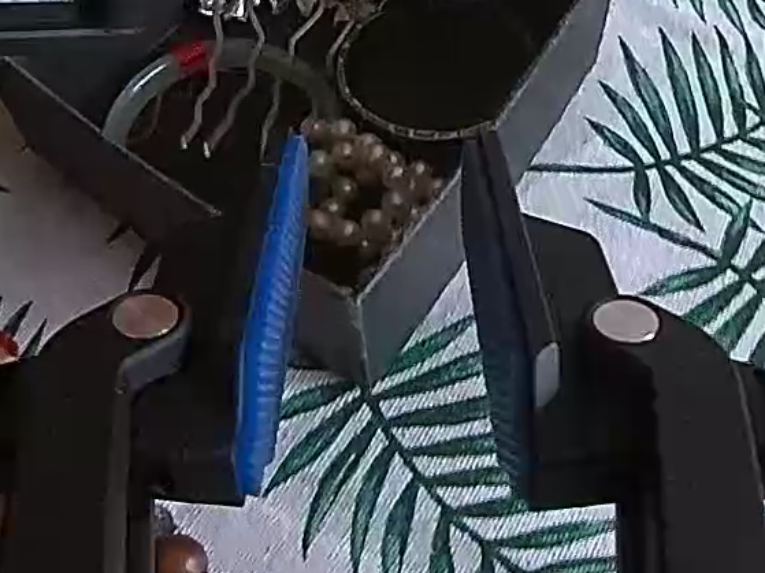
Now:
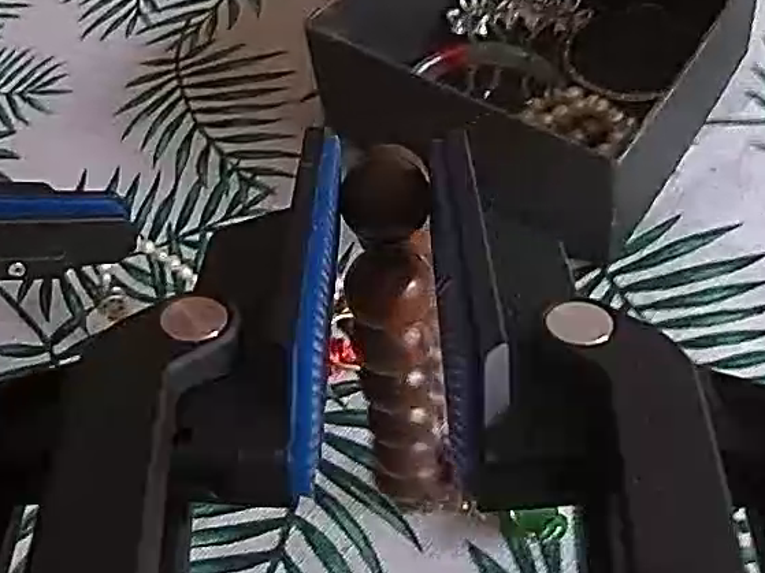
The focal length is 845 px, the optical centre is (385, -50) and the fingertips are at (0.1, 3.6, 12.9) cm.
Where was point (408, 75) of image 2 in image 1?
[92, 124]
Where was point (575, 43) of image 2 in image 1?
[357, 47]
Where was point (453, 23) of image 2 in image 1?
[202, 2]
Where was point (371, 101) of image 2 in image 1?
[59, 137]
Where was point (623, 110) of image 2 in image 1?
[408, 157]
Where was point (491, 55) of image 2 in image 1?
[244, 55]
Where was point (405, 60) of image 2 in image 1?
[122, 73]
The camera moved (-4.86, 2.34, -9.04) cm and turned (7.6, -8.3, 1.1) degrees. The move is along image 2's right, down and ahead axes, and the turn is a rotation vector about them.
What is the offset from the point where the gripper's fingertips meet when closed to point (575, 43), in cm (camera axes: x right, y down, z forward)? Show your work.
Match in image 1: (357, 47)
Lens distortion: small
With the camera's turn undone = (357, 47) rotated by (-7.6, 8.3, -1.1) degrees = (484, 163)
Parallax in y = 163 - 43 = 120 px
Pixels from centre = 163 - (-50) = 213 px
Depth = (focal length * move down - pixels from centre * move ahead) / parallax = (845 * 2.34 - 213 * (-9.04)) / 120 = (1977.3 - (-1925.52)) / 120 = 3902.82 / 120 = 32.5 cm
Right of the camera ~ 7.5 cm
Down from the camera ~ 3.7 cm
Offset = (right, down, depth) - fingertips = (7.5, 3.7, 32.5) - (0.1, 3.6, 12.9) = (7.4, 0.1, 19.6) cm
Between the fingers? no
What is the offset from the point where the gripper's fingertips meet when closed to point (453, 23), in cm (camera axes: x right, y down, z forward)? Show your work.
Match in image 1: (202, 2)
Lens distortion: small
With the camera's turn undone = (202, 2) rotated by (-7.6, 8.3, -1.1) degrees = (327, 116)
Parallax in x = 327 - 453 = -126 px
Pixels from centre = 327 - 385 = -58 px
Depth = (focal length * move right - pixels from centre * move ahead) / parallax = (845 * (-4.86) - (-58) * (-9.04)) / (-126) = (-4106.7 - 524.32) / (-126) = -4631.02 / (-126) = 36.8 cm
Right of the camera = (x - centre x) * depth / focal length = (453 - 385) * 36.8 / 845 = 3.0 cm
Down from the camera = (y - centre y) * depth / focal length = (23 - (-50)) * 36.8 / 845 = 3.2 cm
Offset = (right, down, depth) - fingertips = (3.0, 3.2, 36.8) - (0.1, 3.6, 12.9) = (2.9, -0.4, 23.9) cm
Between the fingers? no
